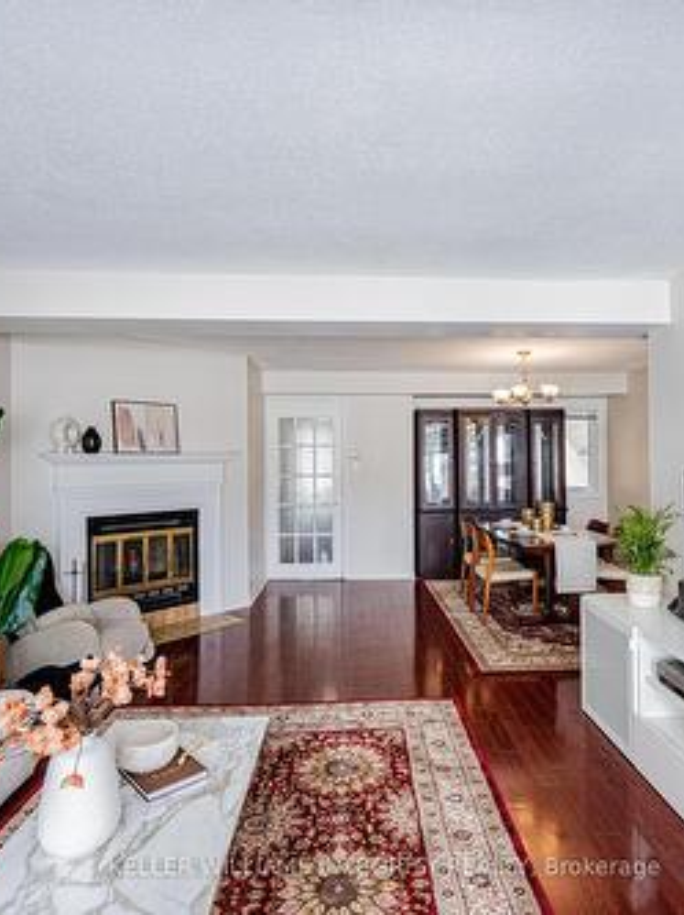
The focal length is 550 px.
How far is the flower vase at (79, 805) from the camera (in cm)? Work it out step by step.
Opposite edges: (84, 737), (84, 858)
Physical size ≈ 32.1 cm
Size in the image = 858 − 737 = 121 px
Depth = focal length × physical size / size in the image = 550 × 32.1 / 121 = 145.9 cm
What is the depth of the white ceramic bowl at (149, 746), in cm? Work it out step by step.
Opposite edges: (107, 734), (180, 734)
Physical size ≈ 24.4 cm
Size in the image = 180 − 107 = 73 px
Depth = focal length × physical size / size in the image = 550 × 24.4 / 73 = 183.8 cm
